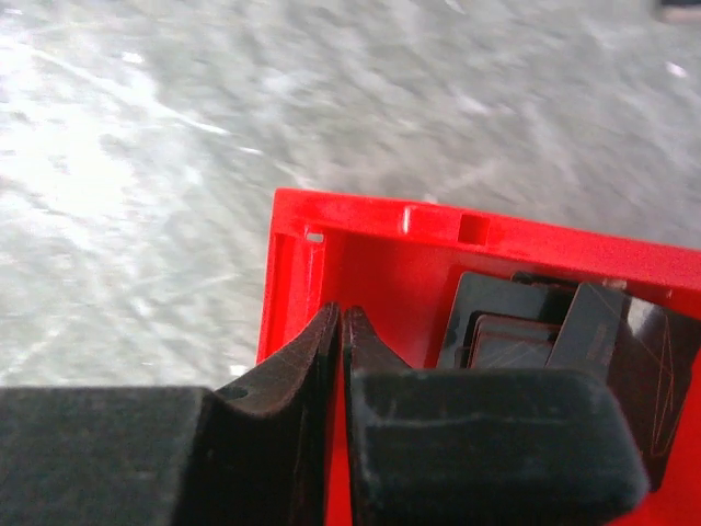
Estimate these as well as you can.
**Give me the range from the camera to the spot at pixel (x=106, y=293).
Options: 9.0 cm | 18.1 cm**
18.1 cm

**Say the depth of the spot at pixel (x=409, y=260).
Options: 26.4 cm | 18.1 cm | 12.4 cm**
18.1 cm

**Please report the distance between the lens and the spot at pixel (x=150, y=228).
Options: 28.7 cm | 17.8 cm**
17.8 cm

